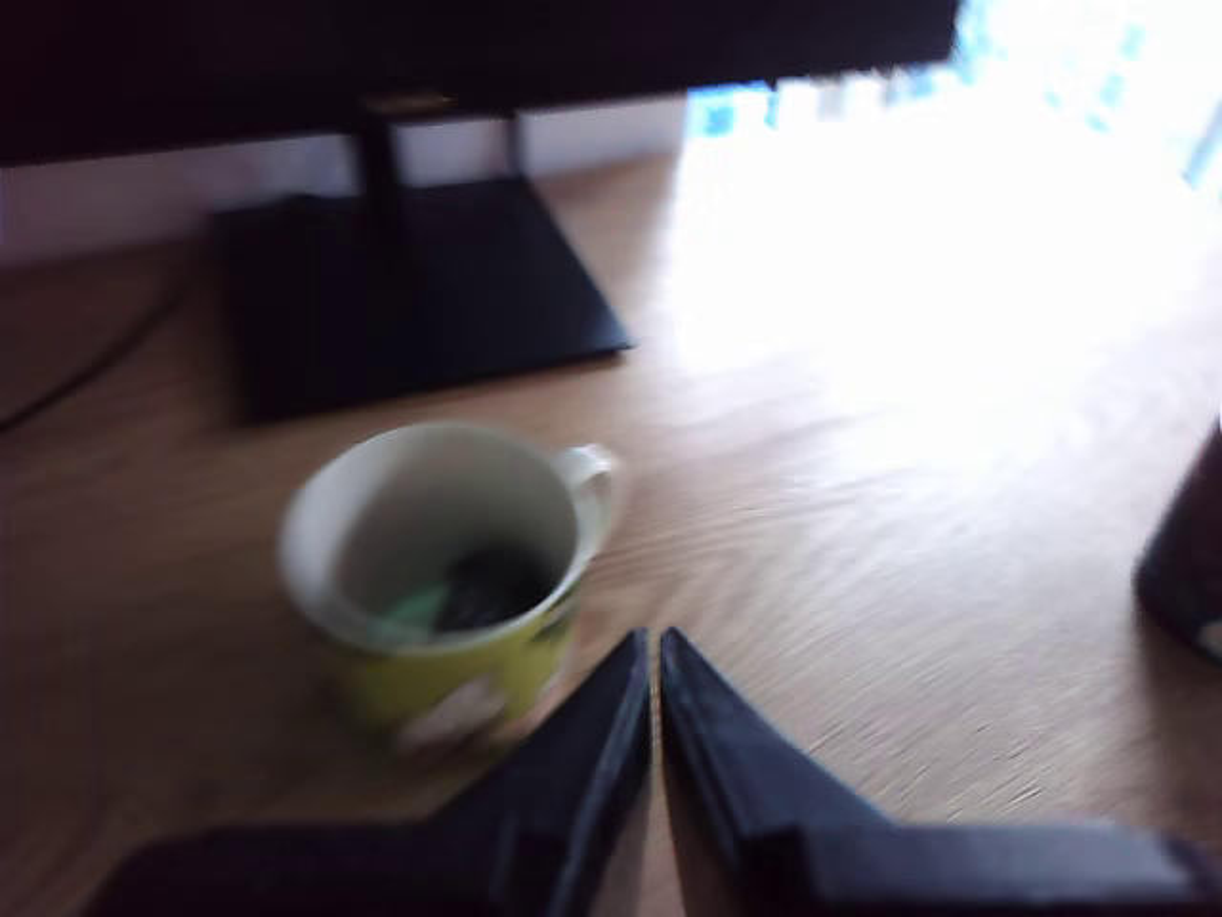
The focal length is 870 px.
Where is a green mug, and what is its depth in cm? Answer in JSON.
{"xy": [417, 495], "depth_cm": 27.6}
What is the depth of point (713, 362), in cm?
41.5
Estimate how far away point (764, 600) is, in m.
0.320
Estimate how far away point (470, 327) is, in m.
0.415
